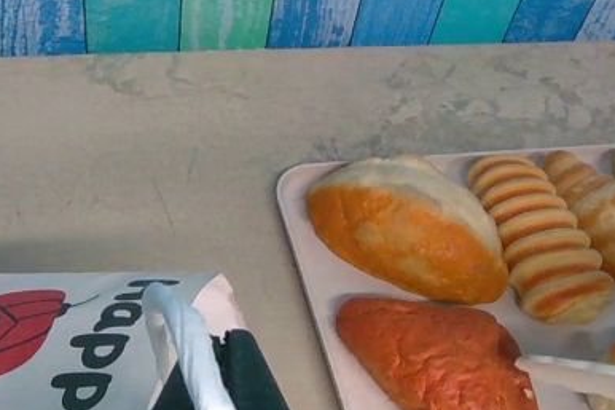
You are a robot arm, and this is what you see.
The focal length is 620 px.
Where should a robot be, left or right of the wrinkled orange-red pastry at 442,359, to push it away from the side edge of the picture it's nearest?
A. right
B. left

A. right

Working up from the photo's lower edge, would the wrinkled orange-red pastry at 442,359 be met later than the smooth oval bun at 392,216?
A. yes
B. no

B. no

